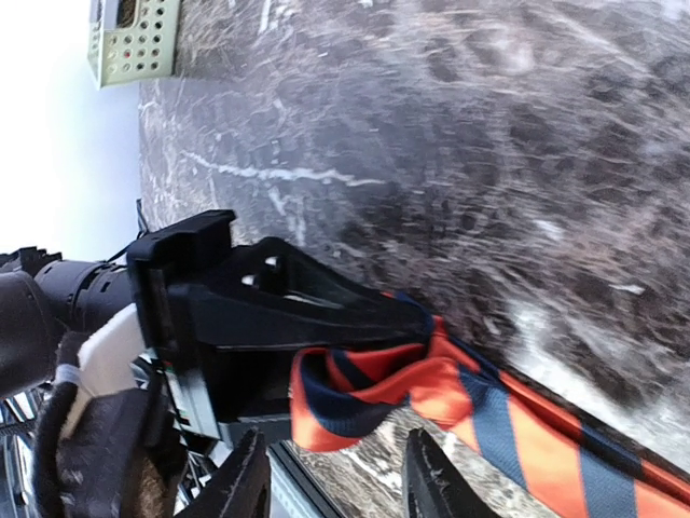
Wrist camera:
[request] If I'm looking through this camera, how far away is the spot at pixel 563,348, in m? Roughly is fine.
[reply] Around 0.10 m.
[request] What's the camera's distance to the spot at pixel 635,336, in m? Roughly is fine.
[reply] I'd estimate 0.08 m.
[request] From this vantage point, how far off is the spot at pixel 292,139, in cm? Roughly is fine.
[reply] 19 cm.
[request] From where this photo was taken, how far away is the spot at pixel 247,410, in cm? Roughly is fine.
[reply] The camera is 14 cm from the spot at pixel 247,410.
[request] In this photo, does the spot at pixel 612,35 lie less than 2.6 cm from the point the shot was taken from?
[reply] no
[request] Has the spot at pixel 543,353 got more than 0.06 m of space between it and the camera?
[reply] yes
